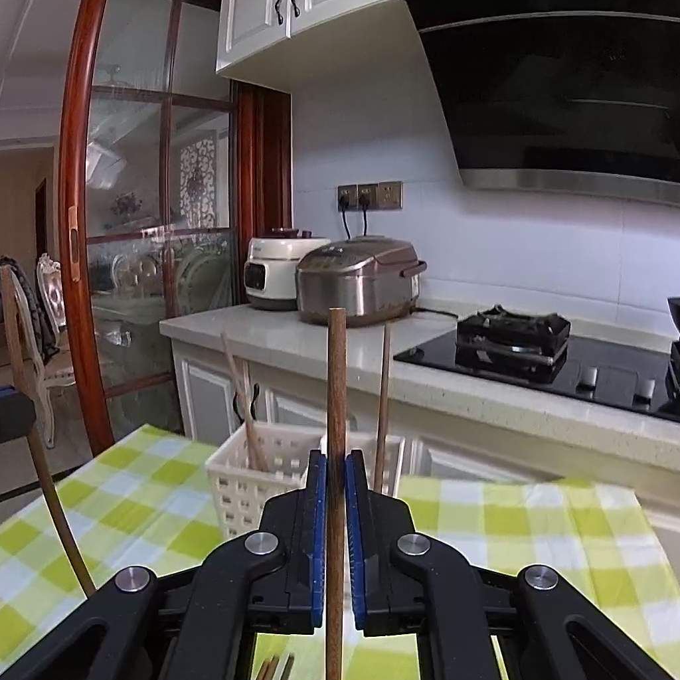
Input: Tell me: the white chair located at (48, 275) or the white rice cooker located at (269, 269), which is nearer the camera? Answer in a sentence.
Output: The white rice cooker is nearer the lens.
